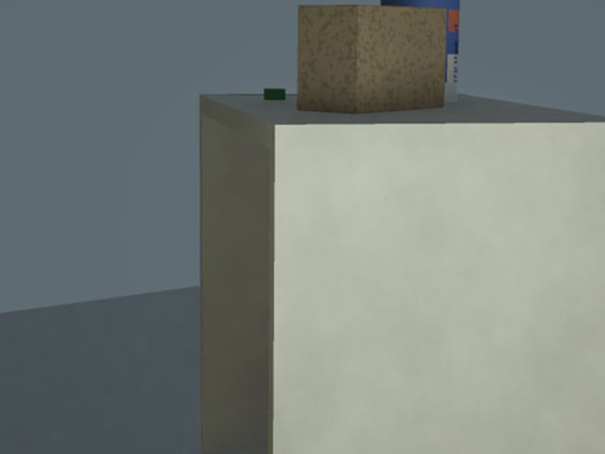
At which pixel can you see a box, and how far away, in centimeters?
[371,58], 79.7 centimeters

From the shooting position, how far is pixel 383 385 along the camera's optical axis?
0.729m

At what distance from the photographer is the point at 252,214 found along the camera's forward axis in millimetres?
1025

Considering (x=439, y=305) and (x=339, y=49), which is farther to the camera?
(x=339, y=49)

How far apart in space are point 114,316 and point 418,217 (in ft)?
16.332

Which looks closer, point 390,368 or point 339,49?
point 390,368

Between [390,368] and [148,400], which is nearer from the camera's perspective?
[390,368]

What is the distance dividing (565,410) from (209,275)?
0.370m

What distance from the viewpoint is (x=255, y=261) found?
40.64 inches

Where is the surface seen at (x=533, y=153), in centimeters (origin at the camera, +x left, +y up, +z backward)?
(-13.8, 4.4, -72.6)

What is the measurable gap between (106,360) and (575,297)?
4230 mm

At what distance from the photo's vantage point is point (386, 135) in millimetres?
705

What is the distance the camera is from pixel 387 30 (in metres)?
0.808

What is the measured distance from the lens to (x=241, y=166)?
1017mm

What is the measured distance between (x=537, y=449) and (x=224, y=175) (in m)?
0.380

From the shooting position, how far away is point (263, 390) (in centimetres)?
105.2

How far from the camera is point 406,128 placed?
70.6 centimetres

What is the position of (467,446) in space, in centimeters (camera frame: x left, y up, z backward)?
(-10.2, -13.5, -74.7)
